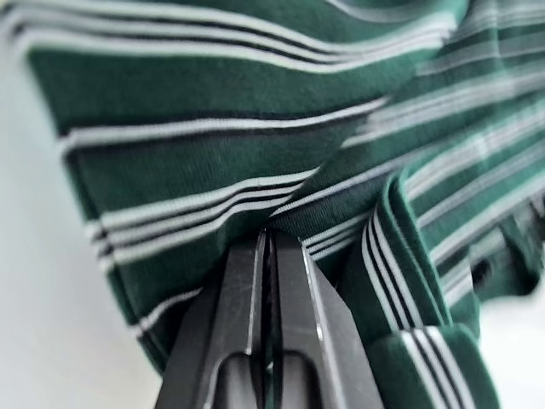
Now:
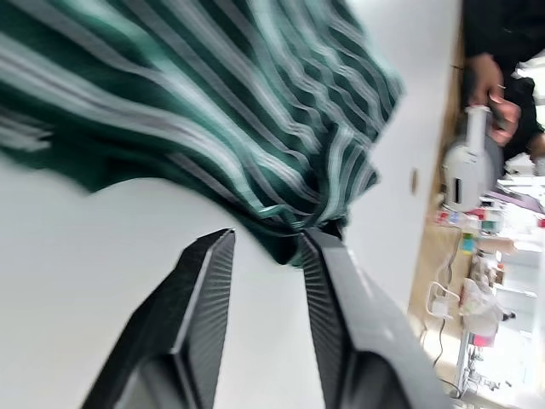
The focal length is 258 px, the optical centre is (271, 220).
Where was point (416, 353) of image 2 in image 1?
on the gripper
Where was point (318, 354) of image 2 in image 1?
on the gripper
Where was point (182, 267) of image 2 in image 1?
on the gripper
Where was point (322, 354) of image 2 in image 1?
on the gripper
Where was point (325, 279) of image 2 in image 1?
on the gripper
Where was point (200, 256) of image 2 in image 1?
on the gripper
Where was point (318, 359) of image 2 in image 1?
on the gripper
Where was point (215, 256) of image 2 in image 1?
on the gripper
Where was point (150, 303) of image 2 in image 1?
on the gripper
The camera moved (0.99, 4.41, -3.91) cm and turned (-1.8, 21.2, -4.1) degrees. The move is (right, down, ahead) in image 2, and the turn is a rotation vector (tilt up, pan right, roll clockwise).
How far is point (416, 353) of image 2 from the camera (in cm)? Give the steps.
Same point in image 1: it moves with the camera, so can't triangulate
Depth ≈ 5.1 cm
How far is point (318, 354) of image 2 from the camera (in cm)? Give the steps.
Same point in image 1: it moves with the camera, so can't triangulate
Depth ≈ 7.0 cm
